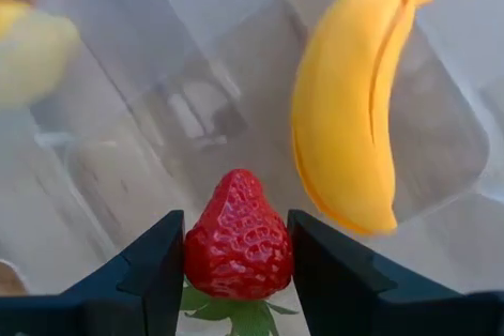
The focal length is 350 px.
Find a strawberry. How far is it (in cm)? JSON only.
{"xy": [238, 243], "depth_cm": 8.9}
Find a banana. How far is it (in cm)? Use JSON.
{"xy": [349, 61], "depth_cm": 11.8}
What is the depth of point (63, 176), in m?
0.177
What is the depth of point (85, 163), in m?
0.175
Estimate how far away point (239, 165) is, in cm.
16.5
